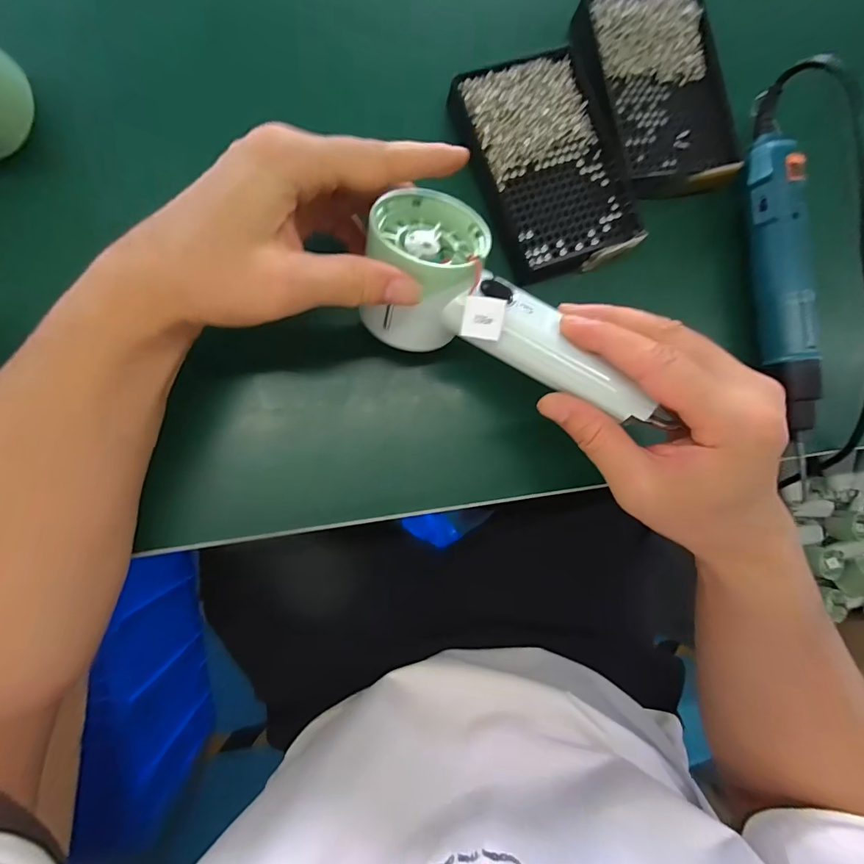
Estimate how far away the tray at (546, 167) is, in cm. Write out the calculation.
Edge pixels: (502, 63), (587, 269)
Actual size ≈ 14.9 cm
Size in pixels = √((587 - 502)² + (269 - 63)²) = 223 px
Focal length ≈ 430 px
Depth = focal length × actual size / size in pixels = 430 × 14.9 / 223 = 28.7 cm
